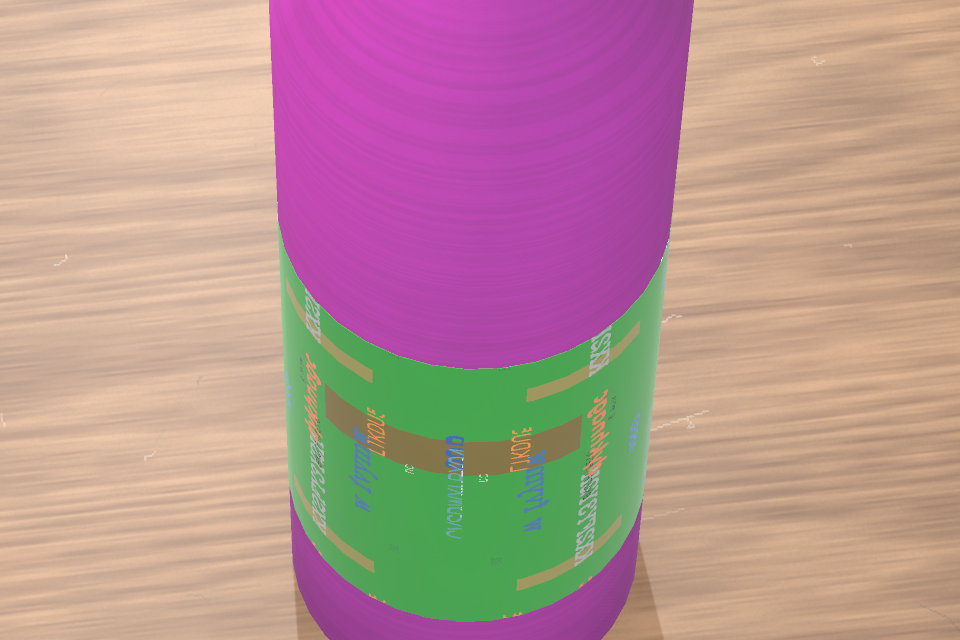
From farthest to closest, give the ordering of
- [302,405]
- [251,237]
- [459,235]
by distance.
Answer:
[251,237], [302,405], [459,235]

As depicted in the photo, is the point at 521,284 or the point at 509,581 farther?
the point at 509,581

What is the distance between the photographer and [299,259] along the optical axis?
2.927 ft

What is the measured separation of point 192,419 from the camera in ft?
3.48

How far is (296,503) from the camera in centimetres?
99.6

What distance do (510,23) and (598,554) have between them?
0.21 metres

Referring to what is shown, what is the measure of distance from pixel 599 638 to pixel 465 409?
142mm

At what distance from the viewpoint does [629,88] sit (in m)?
0.83

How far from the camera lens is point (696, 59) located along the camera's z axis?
1.12m

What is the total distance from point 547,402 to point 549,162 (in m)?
0.10

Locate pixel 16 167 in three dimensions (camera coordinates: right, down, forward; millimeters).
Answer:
(-125, -41, 1102)

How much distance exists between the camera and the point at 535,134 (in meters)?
0.82

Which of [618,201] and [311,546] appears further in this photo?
[311,546]

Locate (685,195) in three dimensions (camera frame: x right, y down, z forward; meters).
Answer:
(0.055, -0.033, 1.101)

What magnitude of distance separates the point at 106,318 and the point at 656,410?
0.15m

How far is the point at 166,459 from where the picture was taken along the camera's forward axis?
3.457ft

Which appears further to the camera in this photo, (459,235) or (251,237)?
(251,237)

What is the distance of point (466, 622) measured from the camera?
3.232 ft

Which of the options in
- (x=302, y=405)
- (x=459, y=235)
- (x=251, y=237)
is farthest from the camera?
(x=251, y=237)

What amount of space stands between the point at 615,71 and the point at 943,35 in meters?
0.33

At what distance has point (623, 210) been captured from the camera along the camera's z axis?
858mm

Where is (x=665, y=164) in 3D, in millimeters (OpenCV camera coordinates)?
(39, -33, 866)

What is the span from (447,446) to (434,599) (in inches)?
2.83
